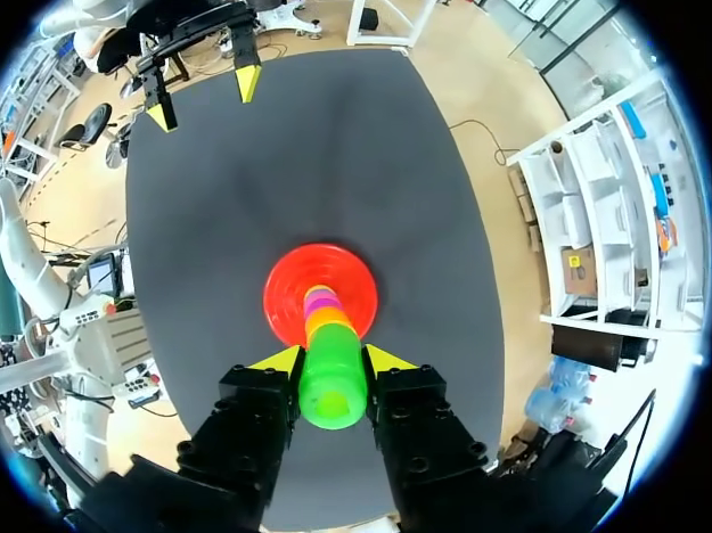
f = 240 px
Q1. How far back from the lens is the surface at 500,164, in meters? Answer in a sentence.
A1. The camera sees the surface at 500,164 at a depth of 1.242 meters.

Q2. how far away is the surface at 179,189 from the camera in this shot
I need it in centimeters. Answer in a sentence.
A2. The z-distance from the camera to the surface at 179,189 is 32.8 centimeters.

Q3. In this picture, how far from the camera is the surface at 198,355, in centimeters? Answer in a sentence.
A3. Along the camera's viewing axis, the surface at 198,355 is 32.8 centimeters out.

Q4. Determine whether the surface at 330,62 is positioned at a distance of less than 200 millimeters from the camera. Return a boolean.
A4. False

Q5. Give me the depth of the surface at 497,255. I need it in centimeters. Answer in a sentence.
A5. Looking through the camera, the surface at 497,255 is about 121.6 centimeters away.

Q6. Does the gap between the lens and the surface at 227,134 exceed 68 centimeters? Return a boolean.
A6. False

